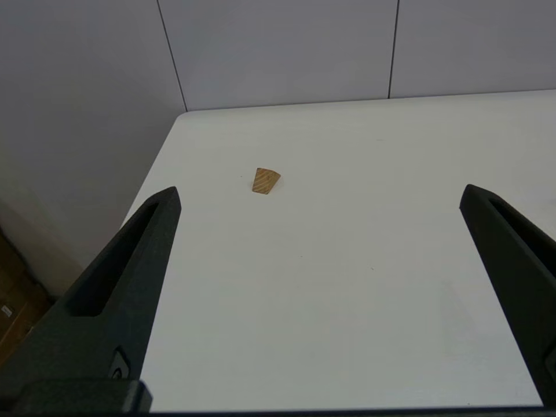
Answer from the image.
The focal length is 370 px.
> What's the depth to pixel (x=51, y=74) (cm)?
73.0 centimeters
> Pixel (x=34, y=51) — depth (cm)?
70.3 centimeters
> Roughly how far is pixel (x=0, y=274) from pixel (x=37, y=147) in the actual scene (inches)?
17.6 inches
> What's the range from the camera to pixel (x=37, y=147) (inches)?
33.3 inches
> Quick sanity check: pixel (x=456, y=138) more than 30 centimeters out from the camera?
yes
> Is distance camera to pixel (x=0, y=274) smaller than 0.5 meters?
no
